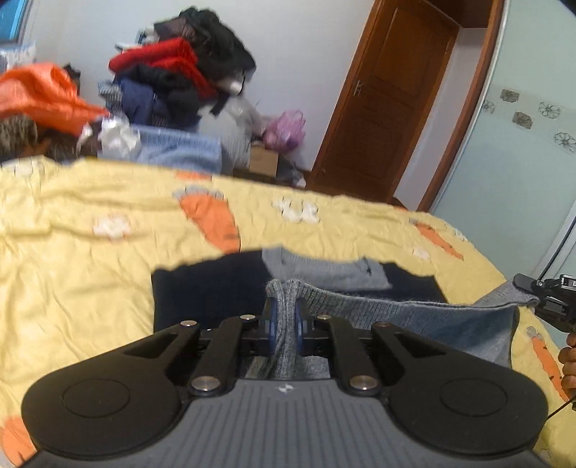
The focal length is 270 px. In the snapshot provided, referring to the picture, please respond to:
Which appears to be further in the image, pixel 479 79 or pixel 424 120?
pixel 424 120

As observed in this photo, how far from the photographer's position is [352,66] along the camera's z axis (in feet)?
6.135

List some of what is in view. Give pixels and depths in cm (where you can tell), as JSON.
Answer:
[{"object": "pink bag", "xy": [284, 130], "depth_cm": 184.7}, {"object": "small grey knitted garment", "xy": [413, 306]}, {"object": "yellow carrot-print bedspread", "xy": [90, 252], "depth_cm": 27.3}, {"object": "brown door", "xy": [388, 97], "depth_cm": 201.7}, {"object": "orange bag", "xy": [43, 90]}]

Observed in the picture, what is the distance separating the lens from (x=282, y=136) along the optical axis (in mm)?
1854

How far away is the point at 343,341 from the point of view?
82mm

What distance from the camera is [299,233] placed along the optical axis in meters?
0.471

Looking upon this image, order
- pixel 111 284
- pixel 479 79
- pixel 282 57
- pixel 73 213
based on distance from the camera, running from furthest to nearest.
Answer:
pixel 282 57 → pixel 479 79 → pixel 73 213 → pixel 111 284

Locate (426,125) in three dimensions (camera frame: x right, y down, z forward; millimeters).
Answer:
(1375, -1111, 2200)

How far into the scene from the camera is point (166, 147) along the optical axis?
0.669 m

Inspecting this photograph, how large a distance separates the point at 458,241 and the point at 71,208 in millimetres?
939

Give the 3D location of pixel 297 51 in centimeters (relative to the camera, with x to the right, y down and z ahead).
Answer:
(9.6, -151.0, 178.0)

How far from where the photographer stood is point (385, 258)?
490 millimetres

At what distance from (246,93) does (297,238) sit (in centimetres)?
192.7

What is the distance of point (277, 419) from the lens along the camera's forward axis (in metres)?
0.047

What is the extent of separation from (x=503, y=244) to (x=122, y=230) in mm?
1305

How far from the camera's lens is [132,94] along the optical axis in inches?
43.43

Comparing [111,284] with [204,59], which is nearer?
[111,284]

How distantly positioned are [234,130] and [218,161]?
101.7cm
